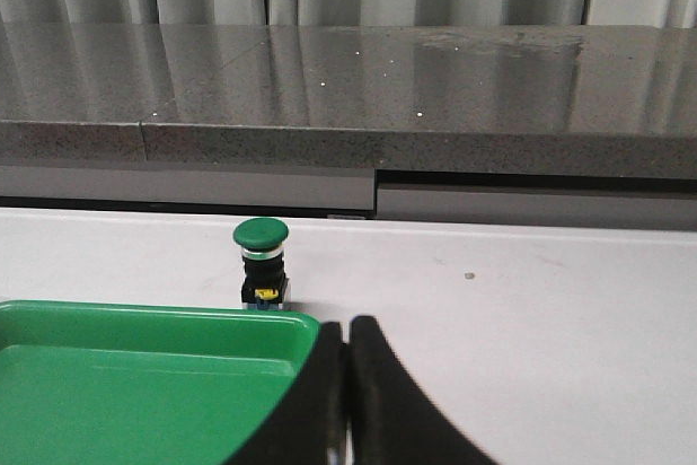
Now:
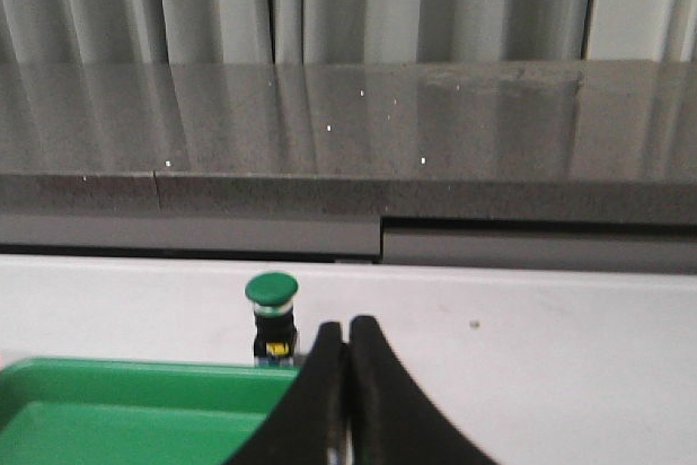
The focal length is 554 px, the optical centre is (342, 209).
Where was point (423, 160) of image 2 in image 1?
[420, 114]
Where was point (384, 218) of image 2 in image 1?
[378, 171]
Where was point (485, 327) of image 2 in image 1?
[480, 279]
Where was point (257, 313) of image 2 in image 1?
[246, 257]
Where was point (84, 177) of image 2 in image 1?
[67, 126]
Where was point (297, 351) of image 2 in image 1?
[287, 298]
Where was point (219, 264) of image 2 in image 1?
[208, 219]
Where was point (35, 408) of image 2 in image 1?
[14, 350]
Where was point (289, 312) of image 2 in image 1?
[279, 256]
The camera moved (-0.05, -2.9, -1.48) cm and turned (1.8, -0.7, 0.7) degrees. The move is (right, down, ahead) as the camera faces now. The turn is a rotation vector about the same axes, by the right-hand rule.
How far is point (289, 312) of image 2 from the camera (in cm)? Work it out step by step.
Match in image 1: (279, 256)
Lens distortion: small
Without the rotation = (279, 256) rotated by (-1.8, 0.7, -0.7) degrees = (286, 274)
Shift in y = 274 - 312 = -38 px
Pixels from centre = 274 - 209 = 65 px
Depth = (focal length * move down - pixels from centre * move ahead) / shift = (554 * (-2.9) - 65 * (-1.48)) / (-38) = (-1606.6 - (-96.2)) / (-38) = -1510.4 / (-38) = 39.7 cm
